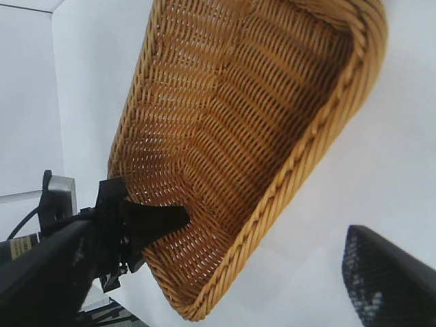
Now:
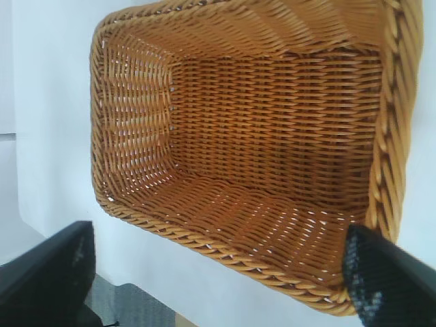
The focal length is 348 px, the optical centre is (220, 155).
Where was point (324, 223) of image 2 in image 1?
hidden
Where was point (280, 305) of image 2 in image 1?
out of view
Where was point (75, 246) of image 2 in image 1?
on the gripper
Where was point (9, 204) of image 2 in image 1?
hidden
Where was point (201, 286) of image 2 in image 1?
out of view
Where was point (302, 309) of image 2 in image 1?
out of view
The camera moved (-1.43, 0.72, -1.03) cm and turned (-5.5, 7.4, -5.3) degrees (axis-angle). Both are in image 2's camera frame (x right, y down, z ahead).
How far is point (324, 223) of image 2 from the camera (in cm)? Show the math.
Match in image 1: hidden, so can't triangulate
Depth by eye ≈ 26.9 cm
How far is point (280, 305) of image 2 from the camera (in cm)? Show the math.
Match in image 1: out of view, so can't triangulate
Depth by eye ≈ 32.5 cm
